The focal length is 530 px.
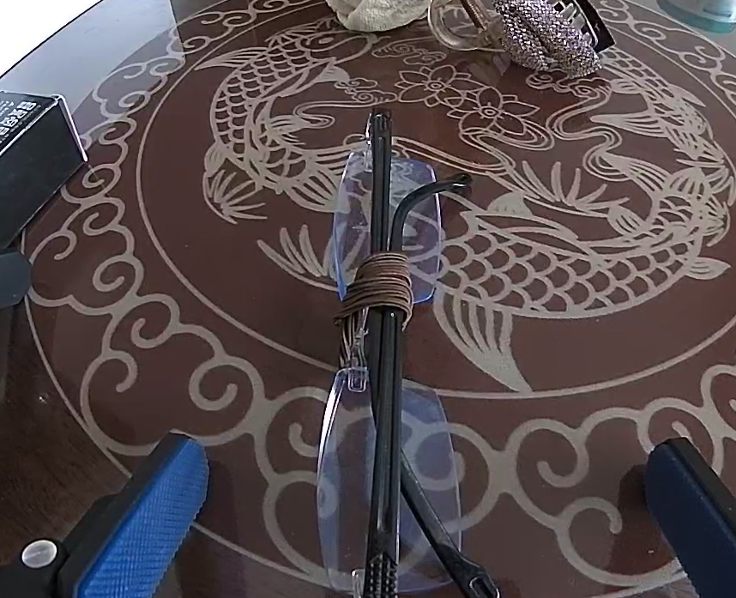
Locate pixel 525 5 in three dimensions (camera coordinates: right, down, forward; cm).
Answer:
(5.8, -11.4, 17.5)

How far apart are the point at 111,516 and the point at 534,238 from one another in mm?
132

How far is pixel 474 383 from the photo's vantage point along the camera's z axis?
12.7 centimetres

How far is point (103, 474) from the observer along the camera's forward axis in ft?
0.39

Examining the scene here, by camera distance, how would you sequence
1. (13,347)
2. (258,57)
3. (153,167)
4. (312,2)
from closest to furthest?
(13,347)
(153,167)
(258,57)
(312,2)

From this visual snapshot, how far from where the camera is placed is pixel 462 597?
0.10m

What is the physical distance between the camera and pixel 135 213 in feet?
0.57

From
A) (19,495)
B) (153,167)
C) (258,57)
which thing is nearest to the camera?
(19,495)

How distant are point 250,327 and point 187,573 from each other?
6.7 cm

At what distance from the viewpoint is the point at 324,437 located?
0.12 meters

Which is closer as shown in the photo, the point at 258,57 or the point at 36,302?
the point at 36,302

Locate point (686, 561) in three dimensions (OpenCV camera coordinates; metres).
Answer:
(0.060, 0.052, 0.080)

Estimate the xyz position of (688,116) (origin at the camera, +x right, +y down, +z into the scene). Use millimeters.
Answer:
(135, -78, 185)

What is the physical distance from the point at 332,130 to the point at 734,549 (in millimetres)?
178

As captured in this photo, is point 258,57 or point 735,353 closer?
point 735,353

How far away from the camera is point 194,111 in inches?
8.16

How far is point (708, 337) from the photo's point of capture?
12.7 centimetres

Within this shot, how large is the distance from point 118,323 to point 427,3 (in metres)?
0.18

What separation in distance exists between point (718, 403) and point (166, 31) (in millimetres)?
318

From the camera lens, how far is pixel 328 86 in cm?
20.8

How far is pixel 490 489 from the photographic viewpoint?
0.366ft

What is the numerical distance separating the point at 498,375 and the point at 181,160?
14.0cm
